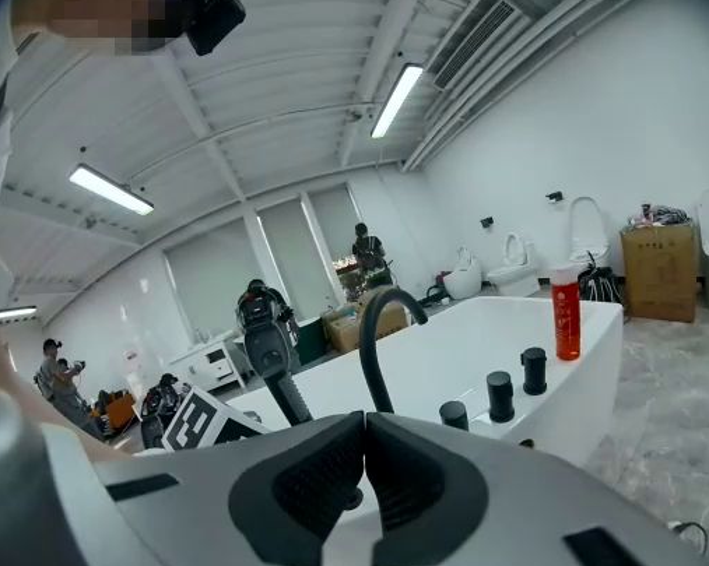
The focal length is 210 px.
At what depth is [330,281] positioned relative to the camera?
473.4 cm

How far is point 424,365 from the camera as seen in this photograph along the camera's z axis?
106.3 centimetres

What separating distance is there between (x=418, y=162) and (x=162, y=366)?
7350 millimetres

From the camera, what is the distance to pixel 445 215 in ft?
16.038

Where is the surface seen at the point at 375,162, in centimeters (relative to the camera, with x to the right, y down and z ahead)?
(48.4, -283.5, 464.3)

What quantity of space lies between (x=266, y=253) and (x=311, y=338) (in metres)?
2.181

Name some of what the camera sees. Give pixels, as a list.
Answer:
- wand (283, 393)

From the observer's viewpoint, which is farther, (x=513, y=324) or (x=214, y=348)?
(x=214, y=348)

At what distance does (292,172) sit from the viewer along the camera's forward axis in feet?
13.898

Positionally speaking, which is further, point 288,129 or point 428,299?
point 428,299

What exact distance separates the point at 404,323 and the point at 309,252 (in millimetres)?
2919

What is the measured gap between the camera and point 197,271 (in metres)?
4.236

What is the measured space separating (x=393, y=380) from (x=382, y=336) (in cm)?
155.5

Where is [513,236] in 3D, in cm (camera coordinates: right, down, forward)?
(251.1, -77.9, 285.8)

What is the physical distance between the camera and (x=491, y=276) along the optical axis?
2.876 m

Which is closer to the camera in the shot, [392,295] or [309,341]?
[392,295]

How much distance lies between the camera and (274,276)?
4.488 metres

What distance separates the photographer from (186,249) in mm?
4195
